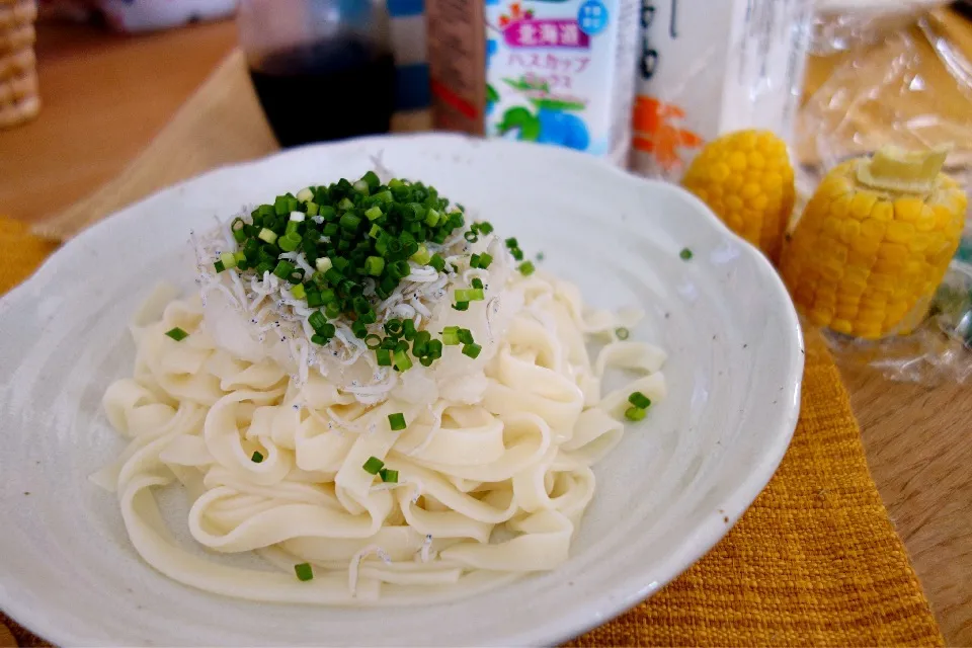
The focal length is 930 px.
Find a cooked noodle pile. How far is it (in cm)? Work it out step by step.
Pixel: (334, 424)
Edge pixels: (95, 477), (662, 396)
Apparent size = √((662 - 95)² + (477 - 396)²) = 573 px
Physical size ≈ 17.0 cm
Depth = focal length · physical size / apparent size = 930 · 17.0 / 573 = 27.6 cm
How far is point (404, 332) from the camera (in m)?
0.27
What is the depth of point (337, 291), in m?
0.27
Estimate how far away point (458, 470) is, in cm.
27.3
